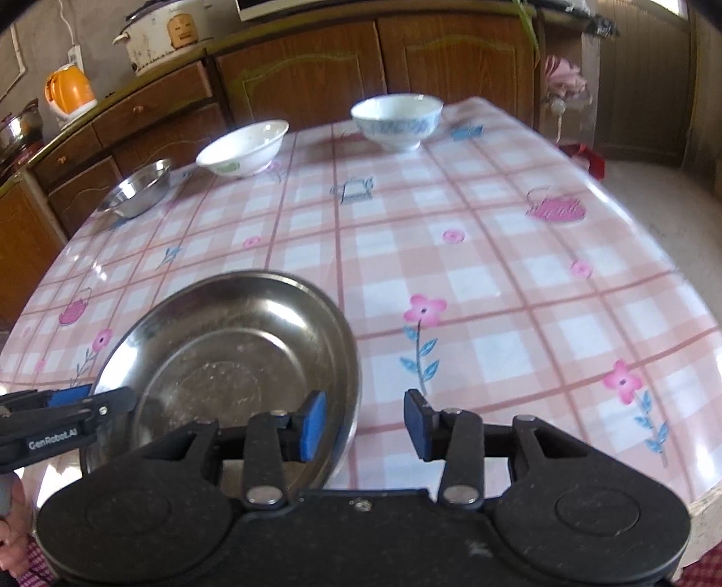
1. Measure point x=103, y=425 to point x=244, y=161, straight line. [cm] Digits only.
38.4
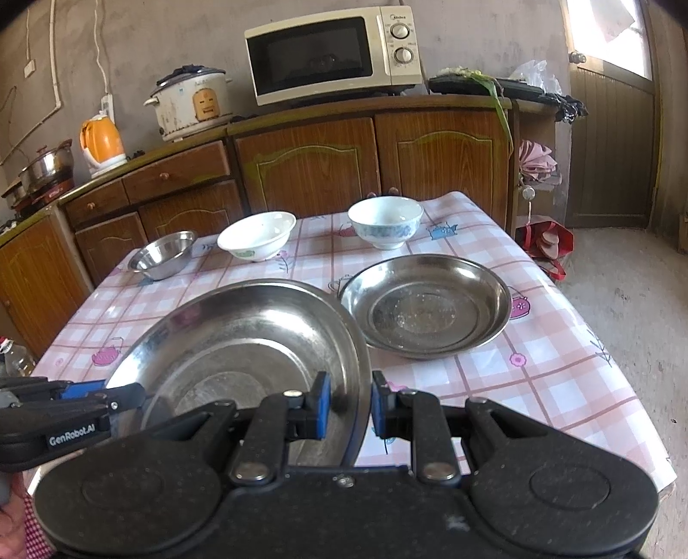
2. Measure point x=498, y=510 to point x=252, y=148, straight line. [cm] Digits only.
90.1
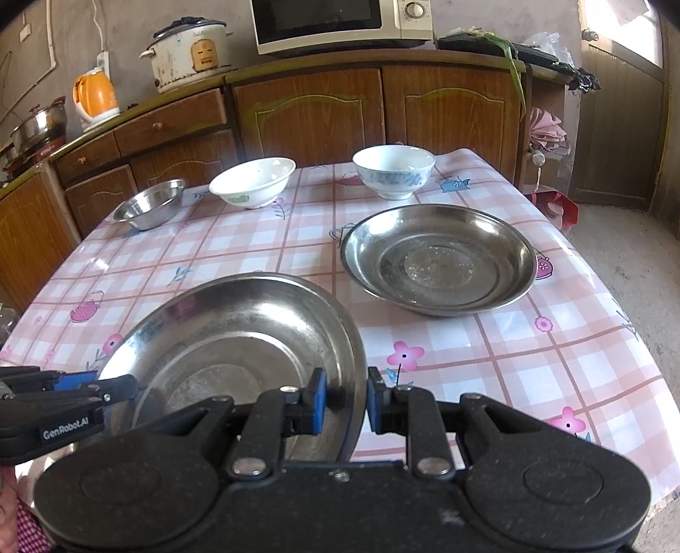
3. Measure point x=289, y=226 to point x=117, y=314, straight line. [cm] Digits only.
28.0
